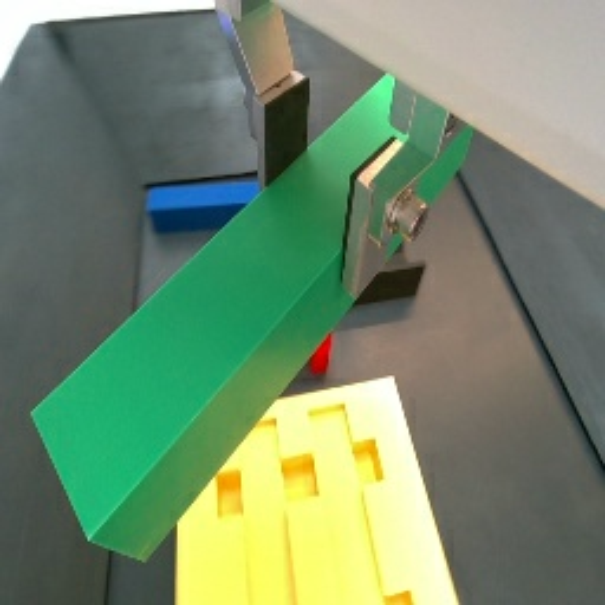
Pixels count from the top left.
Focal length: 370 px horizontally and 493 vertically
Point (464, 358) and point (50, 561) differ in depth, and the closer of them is point (50, 561).
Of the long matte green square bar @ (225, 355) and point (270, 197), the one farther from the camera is point (270, 197).
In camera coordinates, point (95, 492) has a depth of 11.1 centimetres.
